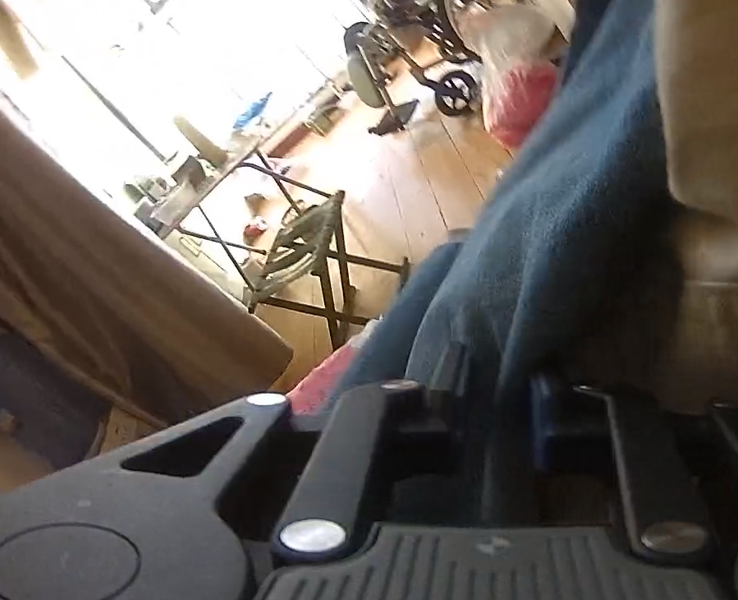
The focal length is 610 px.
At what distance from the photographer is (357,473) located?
0.253 ft

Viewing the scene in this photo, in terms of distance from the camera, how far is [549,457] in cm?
9.6

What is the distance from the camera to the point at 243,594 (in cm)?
5.5

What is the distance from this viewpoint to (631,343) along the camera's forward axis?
0.353 ft

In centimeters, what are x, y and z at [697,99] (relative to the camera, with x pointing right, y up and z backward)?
(5.4, 3.4, -8.7)

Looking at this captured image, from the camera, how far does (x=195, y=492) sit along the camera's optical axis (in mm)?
72

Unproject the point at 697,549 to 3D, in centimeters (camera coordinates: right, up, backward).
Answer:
(3.2, -2.7, -5.2)

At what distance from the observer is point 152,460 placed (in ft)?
0.271

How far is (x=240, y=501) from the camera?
7.5 centimetres

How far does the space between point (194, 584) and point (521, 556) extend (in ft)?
0.110

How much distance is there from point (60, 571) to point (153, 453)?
0.028 metres

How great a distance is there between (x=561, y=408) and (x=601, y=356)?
1.9 centimetres

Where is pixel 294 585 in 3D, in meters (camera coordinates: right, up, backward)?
(-0.009, -0.028, -0.056)

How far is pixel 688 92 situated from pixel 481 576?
8.2 cm

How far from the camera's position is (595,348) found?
0.111 m

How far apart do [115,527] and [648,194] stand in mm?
102

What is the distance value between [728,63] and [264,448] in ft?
0.318

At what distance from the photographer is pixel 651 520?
0.059 meters
